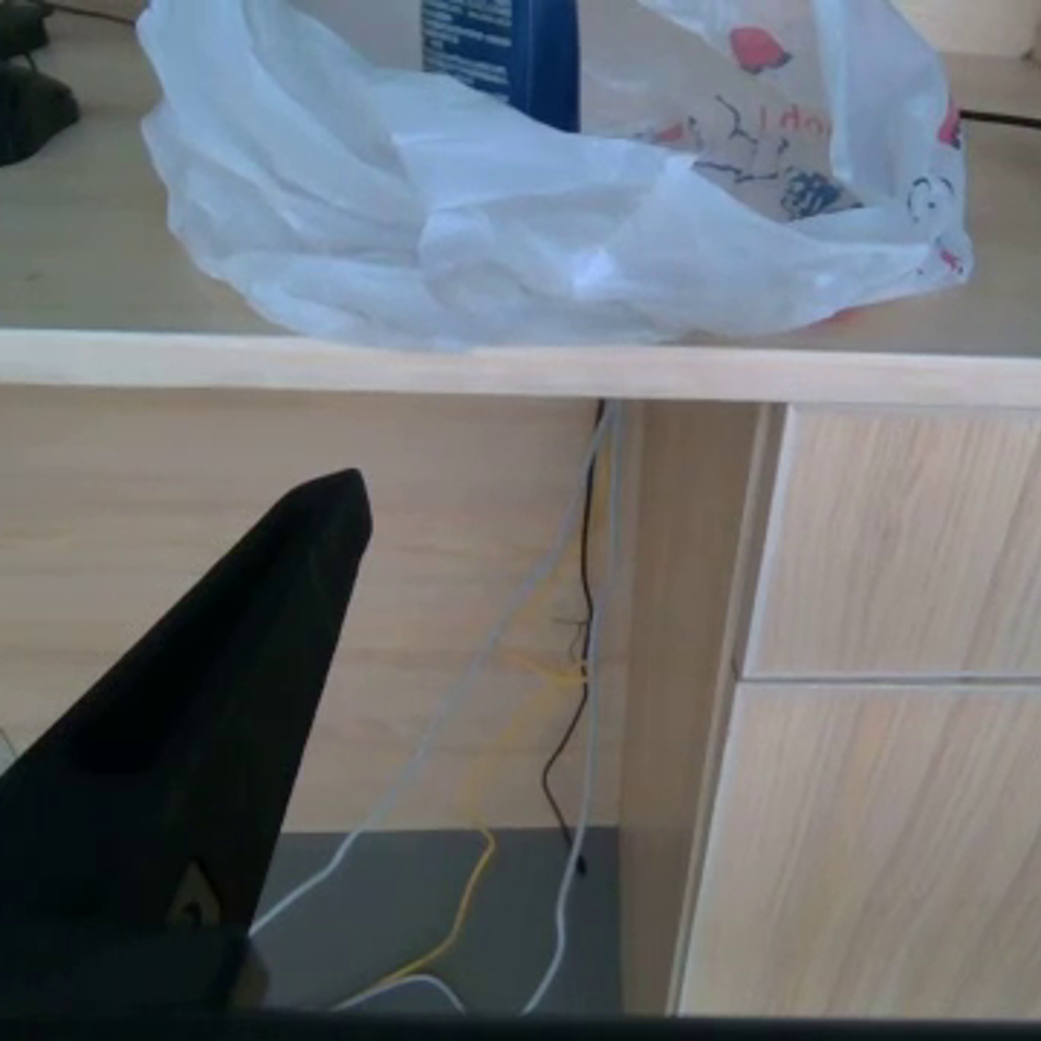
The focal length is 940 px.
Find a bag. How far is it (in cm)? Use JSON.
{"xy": [504, 241], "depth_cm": 20.5}
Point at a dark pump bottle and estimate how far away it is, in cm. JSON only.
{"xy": [495, 41], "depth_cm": 30.4}
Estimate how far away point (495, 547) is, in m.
0.905
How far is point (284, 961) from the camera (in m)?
1.051
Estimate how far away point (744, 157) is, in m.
0.343
